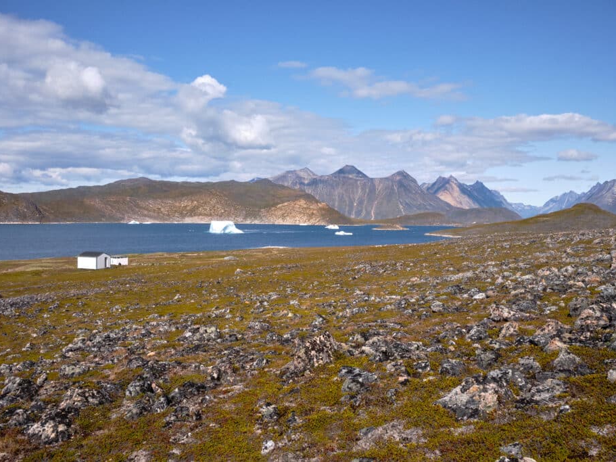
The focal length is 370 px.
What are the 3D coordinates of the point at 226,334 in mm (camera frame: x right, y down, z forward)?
(-5410, 6926, 24436)

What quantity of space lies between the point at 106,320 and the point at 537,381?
3284 cm

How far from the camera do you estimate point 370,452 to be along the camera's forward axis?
10708 millimetres

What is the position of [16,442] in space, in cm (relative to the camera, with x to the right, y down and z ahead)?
(-1024, 742, 1291)

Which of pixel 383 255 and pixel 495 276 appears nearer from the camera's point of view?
pixel 495 276

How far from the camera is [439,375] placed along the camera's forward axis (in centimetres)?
1441

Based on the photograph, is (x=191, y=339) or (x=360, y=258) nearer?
(x=191, y=339)

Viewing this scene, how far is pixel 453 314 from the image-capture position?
23.1m

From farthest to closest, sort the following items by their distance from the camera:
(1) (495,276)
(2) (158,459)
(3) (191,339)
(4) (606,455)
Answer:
1. (1) (495,276)
2. (3) (191,339)
3. (2) (158,459)
4. (4) (606,455)

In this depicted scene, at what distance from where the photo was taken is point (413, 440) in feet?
36.1

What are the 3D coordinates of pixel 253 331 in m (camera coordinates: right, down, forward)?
(-3.70, 6.88, 25.06)

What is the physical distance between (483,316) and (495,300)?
4382 mm

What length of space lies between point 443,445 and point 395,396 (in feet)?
9.68

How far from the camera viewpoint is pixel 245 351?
20.6m

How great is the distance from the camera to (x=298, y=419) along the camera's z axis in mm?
12996

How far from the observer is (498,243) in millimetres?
72188

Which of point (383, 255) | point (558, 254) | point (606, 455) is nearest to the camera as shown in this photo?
point (606, 455)

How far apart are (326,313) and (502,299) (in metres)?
12.6

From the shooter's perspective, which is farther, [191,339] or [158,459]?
[191,339]

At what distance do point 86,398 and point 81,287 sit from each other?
51.6m

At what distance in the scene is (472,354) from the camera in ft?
52.2

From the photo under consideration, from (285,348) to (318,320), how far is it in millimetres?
5420

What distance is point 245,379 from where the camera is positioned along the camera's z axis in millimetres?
16982
